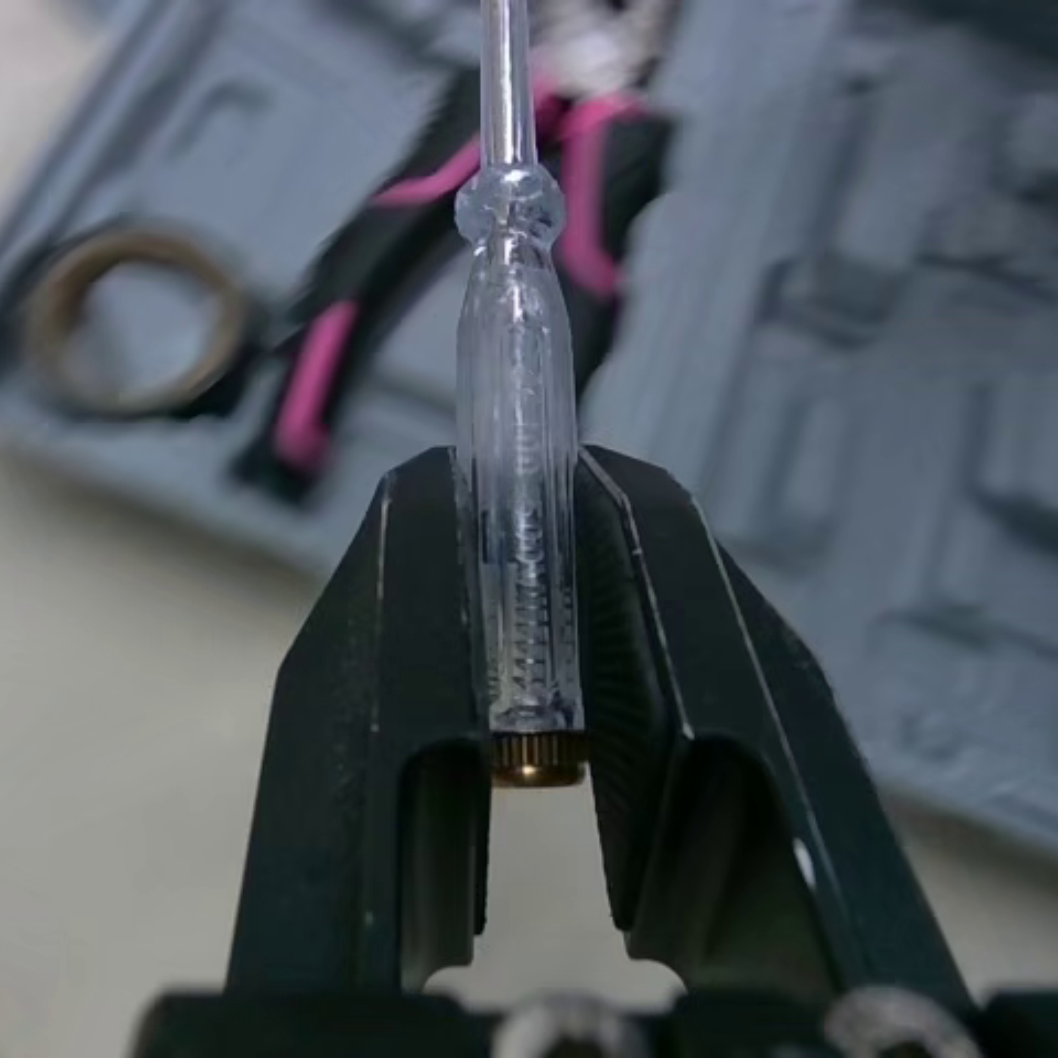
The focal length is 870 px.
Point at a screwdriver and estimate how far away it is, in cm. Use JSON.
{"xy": [519, 435], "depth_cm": 9.4}
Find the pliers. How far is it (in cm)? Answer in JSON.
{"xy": [600, 142], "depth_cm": 18.5}
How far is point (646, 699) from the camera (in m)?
0.06
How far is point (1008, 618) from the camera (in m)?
0.15
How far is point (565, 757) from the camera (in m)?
0.08
